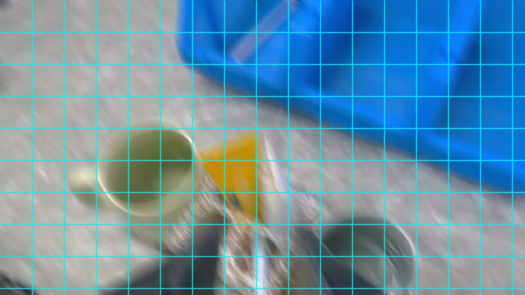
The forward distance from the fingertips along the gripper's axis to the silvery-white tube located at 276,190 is 83 mm.
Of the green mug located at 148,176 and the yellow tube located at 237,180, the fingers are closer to the yellow tube.
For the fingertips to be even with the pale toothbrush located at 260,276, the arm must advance 52 mm.
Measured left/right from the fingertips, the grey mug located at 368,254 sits 100 mm right.
